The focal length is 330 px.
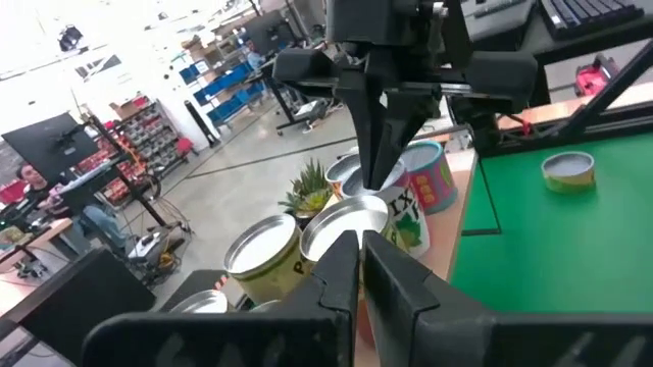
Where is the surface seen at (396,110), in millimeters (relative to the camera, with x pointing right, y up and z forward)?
(47, 53, 232)

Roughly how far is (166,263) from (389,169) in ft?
9.97

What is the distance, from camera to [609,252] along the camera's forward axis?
0.38 meters

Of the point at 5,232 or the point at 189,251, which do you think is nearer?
the point at 5,232

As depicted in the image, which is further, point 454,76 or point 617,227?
point 617,227

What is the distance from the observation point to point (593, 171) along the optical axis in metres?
0.46

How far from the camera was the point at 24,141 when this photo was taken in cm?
243.5

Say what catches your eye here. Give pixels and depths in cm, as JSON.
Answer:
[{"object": "cans", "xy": [332, 224], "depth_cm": 23.8}]

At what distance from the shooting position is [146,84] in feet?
15.79

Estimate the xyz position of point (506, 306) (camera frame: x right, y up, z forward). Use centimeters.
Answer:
(20.9, -14.1, 38.6)

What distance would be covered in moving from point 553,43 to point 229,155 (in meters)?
4.64

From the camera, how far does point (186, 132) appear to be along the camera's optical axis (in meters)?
5.17

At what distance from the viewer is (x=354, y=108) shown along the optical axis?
0.24 meters

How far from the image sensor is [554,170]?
1.612 ft

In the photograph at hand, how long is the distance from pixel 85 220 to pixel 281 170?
1803 mm

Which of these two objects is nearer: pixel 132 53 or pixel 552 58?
pixel 552 58

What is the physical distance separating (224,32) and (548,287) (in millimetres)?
5434

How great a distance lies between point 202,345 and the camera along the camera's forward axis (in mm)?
36
